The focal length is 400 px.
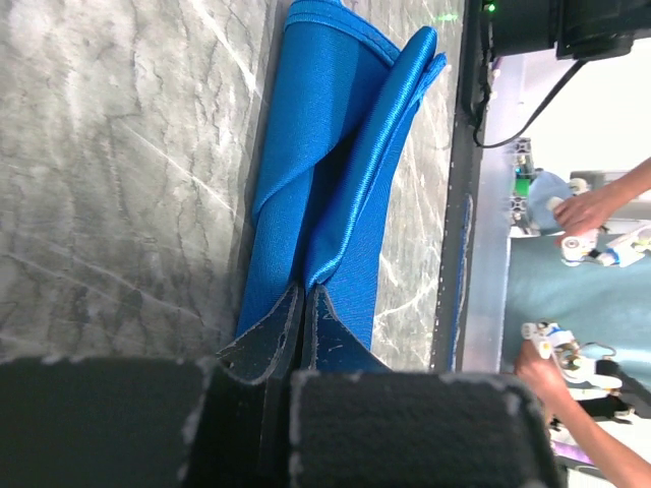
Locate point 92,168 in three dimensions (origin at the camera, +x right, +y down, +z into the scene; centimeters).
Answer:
(-5.1, -1.7, 8.7)

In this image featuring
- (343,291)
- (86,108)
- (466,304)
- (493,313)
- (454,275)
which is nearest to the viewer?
(86,108)

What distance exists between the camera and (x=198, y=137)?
0.112 m

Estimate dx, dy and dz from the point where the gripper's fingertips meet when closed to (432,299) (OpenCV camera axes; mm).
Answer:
(98, 27, 189)

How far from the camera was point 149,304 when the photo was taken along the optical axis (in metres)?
0.102

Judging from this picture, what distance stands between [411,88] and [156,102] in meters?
0.080

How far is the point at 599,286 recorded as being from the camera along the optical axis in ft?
2.891

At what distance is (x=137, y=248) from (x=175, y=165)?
24mm

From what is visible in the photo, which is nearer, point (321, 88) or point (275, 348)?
point (275, 348)

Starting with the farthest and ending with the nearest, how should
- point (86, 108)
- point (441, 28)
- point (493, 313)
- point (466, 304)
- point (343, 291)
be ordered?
point (493, 313) > point (466, 304) > point (441, 28) > point (343, 291) > point (86, 108)

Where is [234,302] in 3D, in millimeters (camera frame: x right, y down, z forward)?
(-29, 18, 130)

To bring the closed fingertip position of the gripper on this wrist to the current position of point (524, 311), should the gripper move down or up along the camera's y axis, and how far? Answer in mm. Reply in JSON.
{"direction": "down", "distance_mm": 136}

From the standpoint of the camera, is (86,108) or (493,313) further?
(493,313)

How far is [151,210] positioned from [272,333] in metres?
0.044

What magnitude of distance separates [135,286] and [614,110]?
164.1cm

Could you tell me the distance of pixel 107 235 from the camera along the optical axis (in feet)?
0.301

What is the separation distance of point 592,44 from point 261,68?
0.344 meters

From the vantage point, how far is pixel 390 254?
244 millimetres

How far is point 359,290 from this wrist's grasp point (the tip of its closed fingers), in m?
0.035

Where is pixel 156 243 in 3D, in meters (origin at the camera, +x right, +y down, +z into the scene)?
(-0.044, -0.001, 0.103)

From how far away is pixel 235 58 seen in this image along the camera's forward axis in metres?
0.122

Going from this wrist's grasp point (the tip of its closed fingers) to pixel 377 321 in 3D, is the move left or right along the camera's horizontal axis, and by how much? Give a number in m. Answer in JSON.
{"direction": "right", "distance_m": 0.038}

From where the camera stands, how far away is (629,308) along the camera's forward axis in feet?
2.807

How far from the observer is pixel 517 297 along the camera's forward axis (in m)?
0.942

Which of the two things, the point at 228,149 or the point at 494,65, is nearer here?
the point at 228,149

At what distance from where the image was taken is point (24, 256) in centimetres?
7.7

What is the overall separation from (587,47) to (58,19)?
408mm
